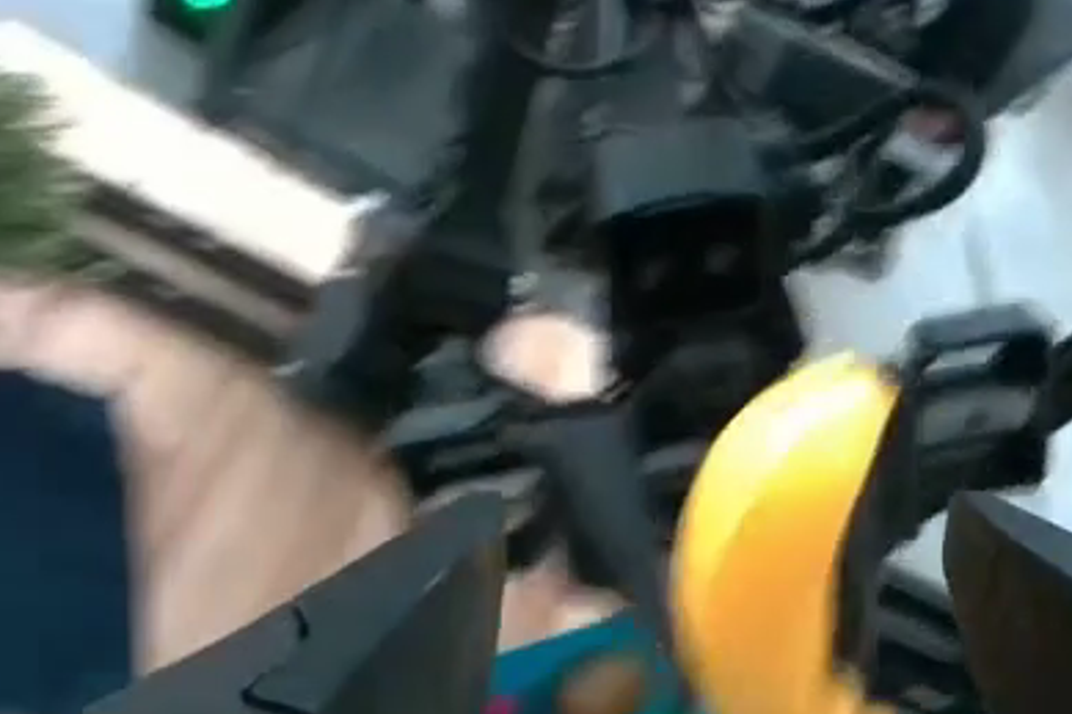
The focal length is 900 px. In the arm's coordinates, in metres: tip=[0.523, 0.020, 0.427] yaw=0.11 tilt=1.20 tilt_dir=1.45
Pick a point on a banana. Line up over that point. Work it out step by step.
Banana: pixel (781, 555)
Going straight down, the gripper lands: below the picture
Error right in the picture ≈ 0.016 m
Error up in the picture ≈ 0.011 m
Picture right, in the arm's axes = (cos(yaw), sin(yaw)) = (cos(0.11), sin(0.11)) = (0.994, 0.110)
Picture up, in the arm's axes = (-sin(yaw), cos(yaw)) = (-0.110, 0.994)
Move = error right × picture right + error up × picture up = 0.016 × (0.994, 0.110) + 0.011 × (-0.110, 0.994) = (0.015, 0.013) m
Target = tip + move = (0.523, 0.020) + (0.015, 0.013) = (0.538, 0.033) m
Distance to move = √(0.015² + 0.013²) = 0.01985 m
Already lined up (within 0.02 m)? 0.01985 < 0.02, so yes
